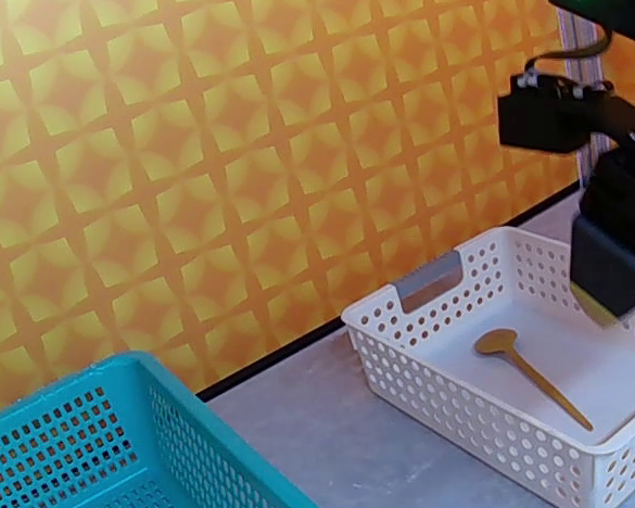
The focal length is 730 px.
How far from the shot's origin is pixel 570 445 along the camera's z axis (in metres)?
0.428

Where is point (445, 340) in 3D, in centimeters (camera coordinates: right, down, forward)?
(12.4, 8.3, 69.6)

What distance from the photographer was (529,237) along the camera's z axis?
0.696 meters

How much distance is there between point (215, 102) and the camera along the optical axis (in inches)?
26.88

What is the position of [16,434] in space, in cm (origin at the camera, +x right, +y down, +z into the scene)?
(-25.5, 15.3, 56.9)

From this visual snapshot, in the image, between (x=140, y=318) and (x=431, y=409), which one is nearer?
(x=431, y=409)

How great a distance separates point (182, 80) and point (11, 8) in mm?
178

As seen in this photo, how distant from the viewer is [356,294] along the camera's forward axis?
0.825m

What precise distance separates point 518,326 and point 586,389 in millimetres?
122

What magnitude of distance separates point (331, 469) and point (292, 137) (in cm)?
33.5

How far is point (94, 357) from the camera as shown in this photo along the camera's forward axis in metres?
0.673

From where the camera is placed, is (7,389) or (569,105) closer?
(569,105)

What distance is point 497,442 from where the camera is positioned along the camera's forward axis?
0.501 metres

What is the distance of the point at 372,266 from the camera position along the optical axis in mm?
828

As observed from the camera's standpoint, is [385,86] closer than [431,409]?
No

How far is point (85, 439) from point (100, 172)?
0.782 feet

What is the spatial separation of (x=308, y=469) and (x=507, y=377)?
0.192m

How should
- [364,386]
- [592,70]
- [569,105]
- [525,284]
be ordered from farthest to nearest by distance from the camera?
[592,70] → [525,284] → [364,386] → [569,105]

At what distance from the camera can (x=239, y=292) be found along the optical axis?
0.743 m

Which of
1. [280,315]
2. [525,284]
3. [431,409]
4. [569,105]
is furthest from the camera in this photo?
[280,315]

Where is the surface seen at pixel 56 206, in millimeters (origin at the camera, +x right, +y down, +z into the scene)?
(-231, -42, 622)

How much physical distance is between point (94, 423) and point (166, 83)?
314mm

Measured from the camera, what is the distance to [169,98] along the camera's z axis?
65.8 cm
